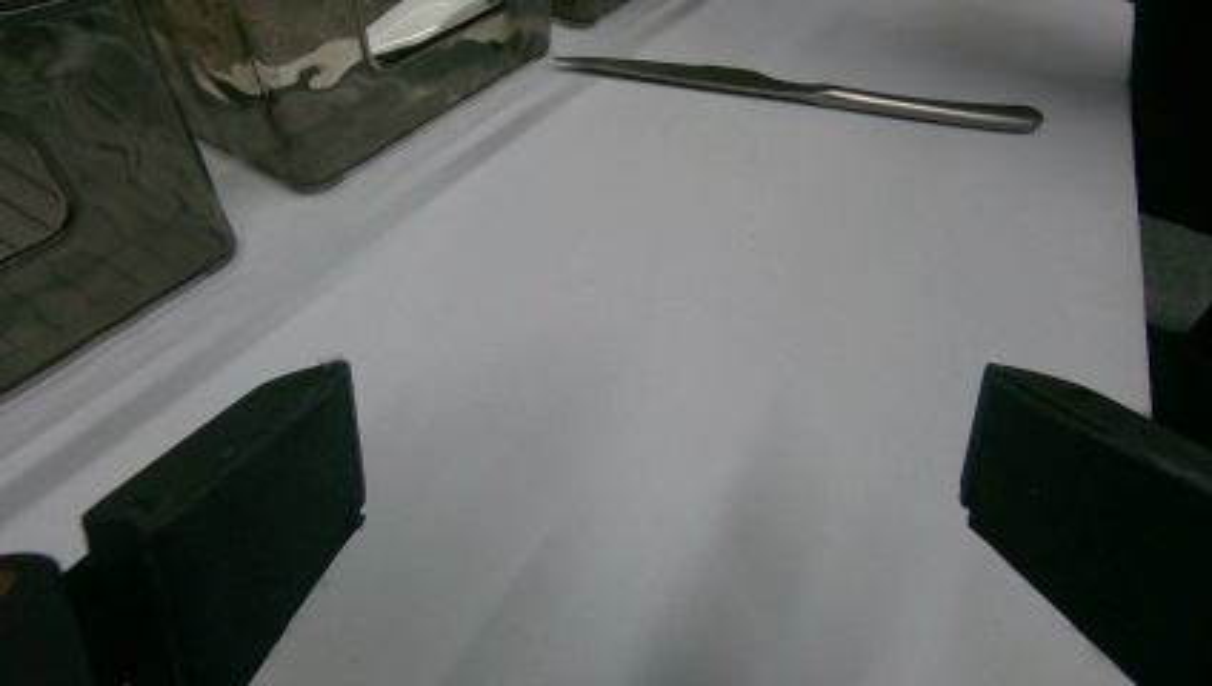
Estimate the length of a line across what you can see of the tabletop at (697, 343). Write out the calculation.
True size ~ 31.6 cm
Edge pixels: (101, 343), (1144, 343)
Size in the image = 1144 - 101 = 1043 px
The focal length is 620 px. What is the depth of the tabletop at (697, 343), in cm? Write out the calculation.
Distance = focal length * true size / size in the image = 620 * 31.6 / 1043 = 18.8 cm
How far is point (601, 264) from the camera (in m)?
0.204
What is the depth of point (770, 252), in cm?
21.5
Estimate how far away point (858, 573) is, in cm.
14.4
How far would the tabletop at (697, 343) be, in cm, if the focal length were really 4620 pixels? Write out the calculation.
Distance = focal length * true size / size in the image = 4620 * 31.6 / 1043 = 140.0 cm
